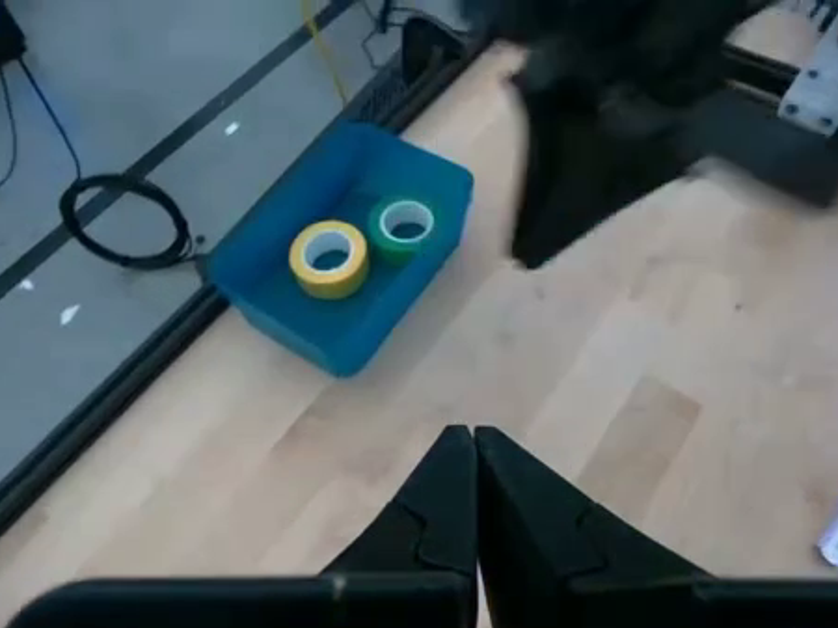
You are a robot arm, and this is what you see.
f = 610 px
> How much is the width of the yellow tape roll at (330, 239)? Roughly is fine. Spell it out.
sixty-three millimetres
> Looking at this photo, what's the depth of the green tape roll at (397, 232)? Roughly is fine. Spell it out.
five hundred nine millimetres
